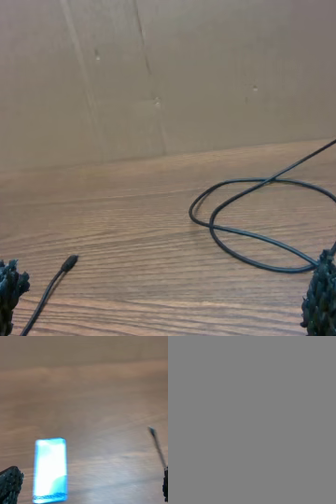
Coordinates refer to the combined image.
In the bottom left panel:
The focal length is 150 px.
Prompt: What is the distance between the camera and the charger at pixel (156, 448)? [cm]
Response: 41.8

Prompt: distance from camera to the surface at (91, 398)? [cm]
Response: 50.9

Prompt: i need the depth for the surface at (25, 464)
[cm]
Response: 40.1

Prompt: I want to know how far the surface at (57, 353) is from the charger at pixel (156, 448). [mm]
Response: 458

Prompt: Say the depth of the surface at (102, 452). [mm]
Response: 415

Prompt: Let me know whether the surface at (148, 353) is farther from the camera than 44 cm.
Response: Yes.

